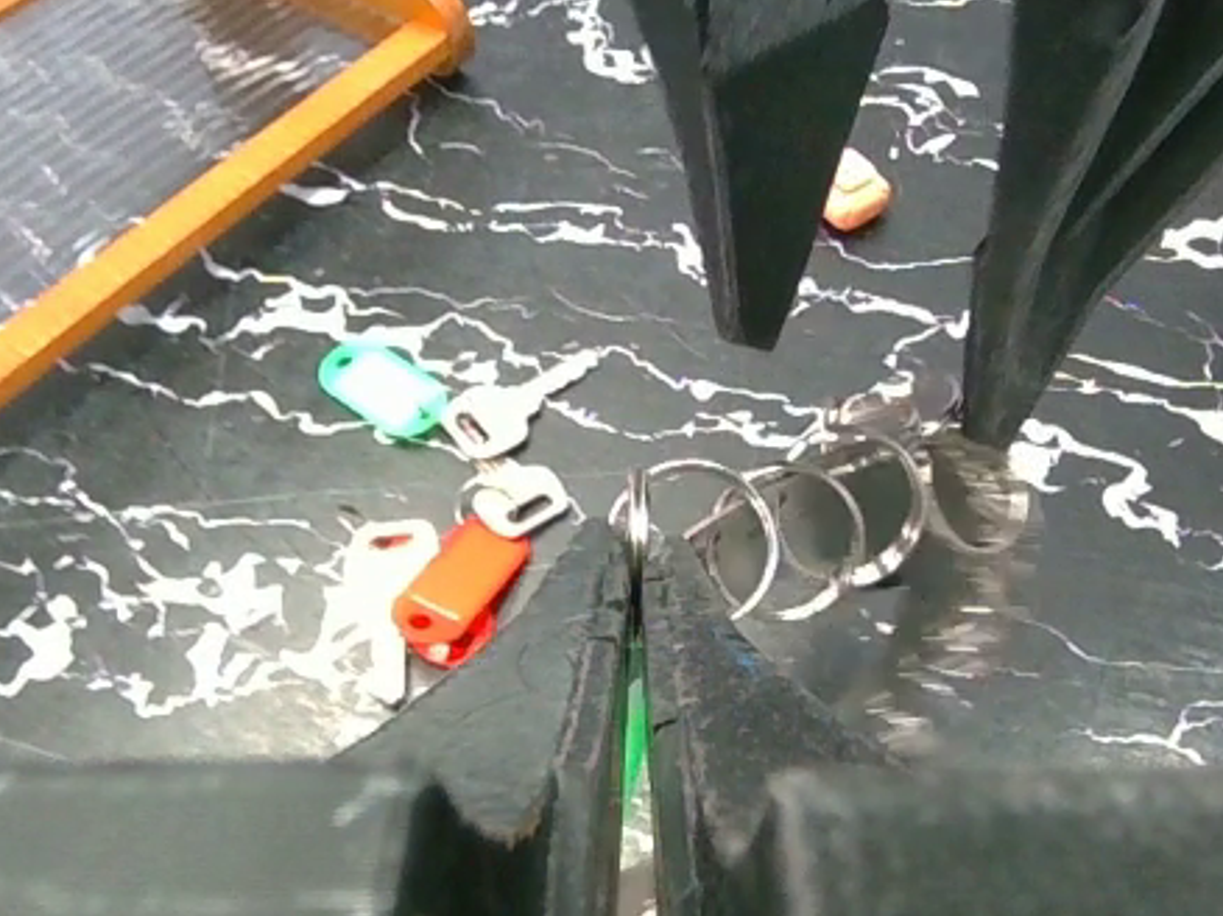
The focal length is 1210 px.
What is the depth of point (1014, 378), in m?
0.174
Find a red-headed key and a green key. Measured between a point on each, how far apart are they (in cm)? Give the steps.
Red-headed key: at (456, 590), depth ≈ 32.1 cm
Green key: at (375, 381), depth ≈ 37.2 cm
Gap across the image ≈ 6.6 cm
Depth gap = 37.2 − 32.1 = 5.1 cm
Total distance = √(gap across the image² + depth gap²) = √(6.6² + 5.1²) = 8.3 cm
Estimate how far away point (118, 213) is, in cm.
42.2
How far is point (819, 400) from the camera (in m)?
0.364
